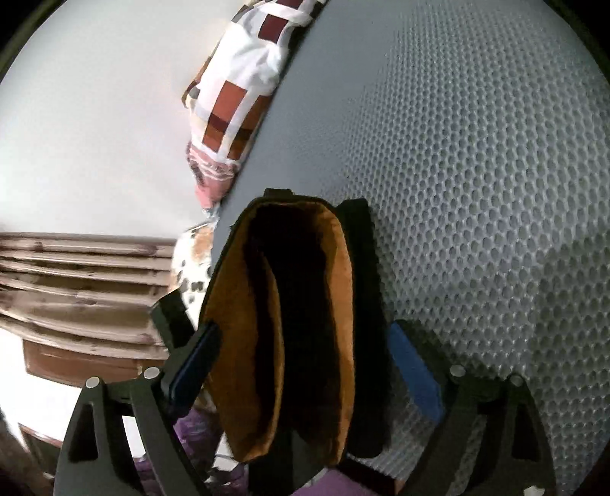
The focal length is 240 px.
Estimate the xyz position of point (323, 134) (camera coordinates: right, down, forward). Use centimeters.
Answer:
(1.7, -11.5, 19.5)

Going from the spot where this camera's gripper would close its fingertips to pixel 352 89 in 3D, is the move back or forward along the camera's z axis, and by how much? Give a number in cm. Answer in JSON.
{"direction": "forward", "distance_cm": 2.7}

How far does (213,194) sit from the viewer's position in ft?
2.016

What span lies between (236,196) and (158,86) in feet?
1.306

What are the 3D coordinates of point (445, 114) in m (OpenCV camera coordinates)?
(0.072, -0.074, 0.088)

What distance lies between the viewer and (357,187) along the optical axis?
15.2 cm

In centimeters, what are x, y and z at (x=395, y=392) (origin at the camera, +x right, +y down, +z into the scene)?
(5.1, 7.5, 10.9)

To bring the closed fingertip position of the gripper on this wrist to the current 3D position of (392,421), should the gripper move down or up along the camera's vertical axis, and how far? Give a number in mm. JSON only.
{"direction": "down", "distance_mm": 59}

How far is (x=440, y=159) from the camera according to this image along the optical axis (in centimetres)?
9.3

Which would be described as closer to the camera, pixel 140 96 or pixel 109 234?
pixel 140 96

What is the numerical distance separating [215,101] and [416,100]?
0.409m

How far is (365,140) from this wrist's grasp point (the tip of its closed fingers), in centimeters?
12.5

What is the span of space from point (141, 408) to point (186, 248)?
119.1 centimetres

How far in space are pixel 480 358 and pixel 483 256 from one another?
0.137ft

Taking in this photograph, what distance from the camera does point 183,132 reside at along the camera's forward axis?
23.00 inches

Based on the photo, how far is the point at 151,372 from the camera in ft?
0.217

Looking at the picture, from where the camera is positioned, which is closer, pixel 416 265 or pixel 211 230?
pixel 416 265

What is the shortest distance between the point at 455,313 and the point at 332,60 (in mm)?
258

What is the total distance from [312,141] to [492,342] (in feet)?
0.730

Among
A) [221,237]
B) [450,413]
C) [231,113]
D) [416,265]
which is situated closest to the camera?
[450,413]

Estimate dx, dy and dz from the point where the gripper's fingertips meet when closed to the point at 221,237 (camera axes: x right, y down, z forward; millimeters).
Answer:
(-281, -107, 614)

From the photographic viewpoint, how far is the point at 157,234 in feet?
3.994

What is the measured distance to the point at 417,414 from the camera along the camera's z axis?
92 mm

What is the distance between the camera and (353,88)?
154 millimetres

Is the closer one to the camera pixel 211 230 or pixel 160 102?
pixel 160 102

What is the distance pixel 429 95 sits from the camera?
9.3 centimetres

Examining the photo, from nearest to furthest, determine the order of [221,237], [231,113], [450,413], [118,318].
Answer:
[450,413] < [231,113] < [221,237] < [118,318]
